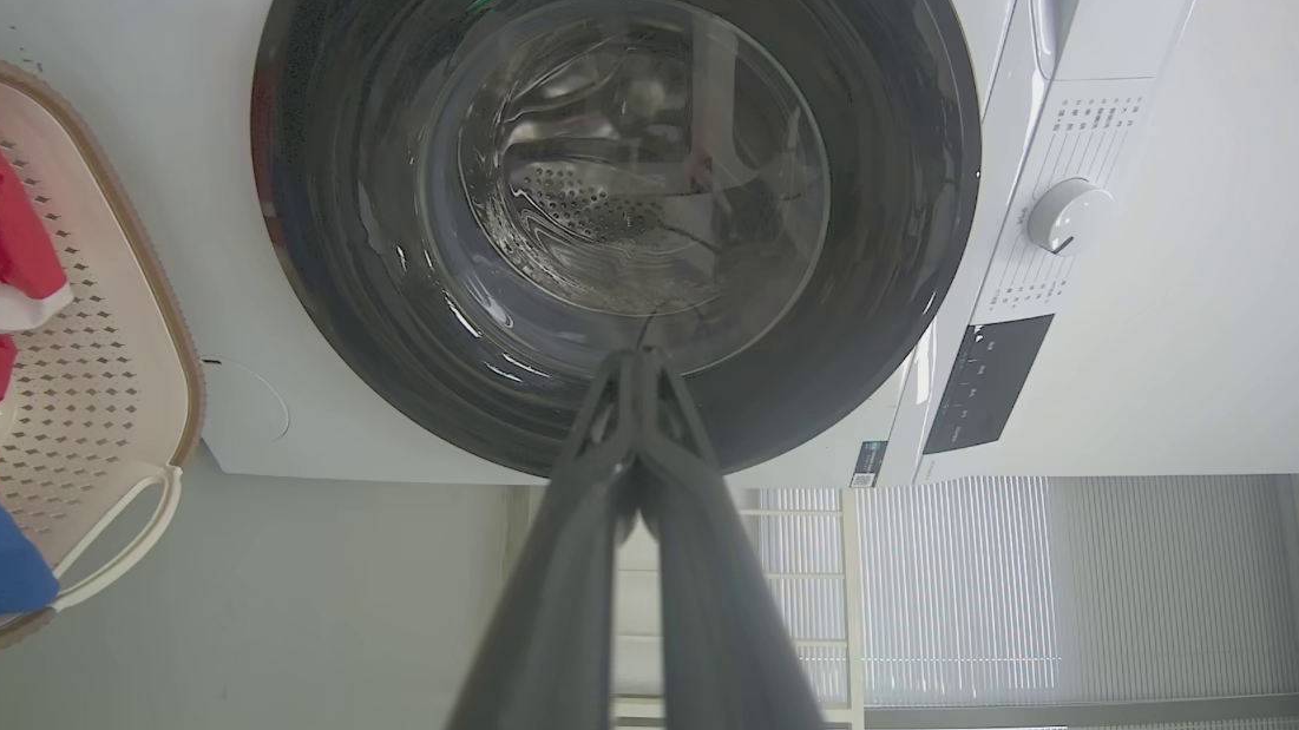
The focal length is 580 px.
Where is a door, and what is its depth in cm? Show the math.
Position in the image: (310, 191)
Opposite edges: (258, 197), (975, 197)
Apparent span = 975 - 258 = 717 px
Actual span ≈ 48.6 cm
Depth = focal length · actual span / apparent span = 580 · 48.6 / 717 = 39.3 cm
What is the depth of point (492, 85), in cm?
41.9
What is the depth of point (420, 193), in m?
0.441
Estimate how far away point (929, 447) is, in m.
0.580
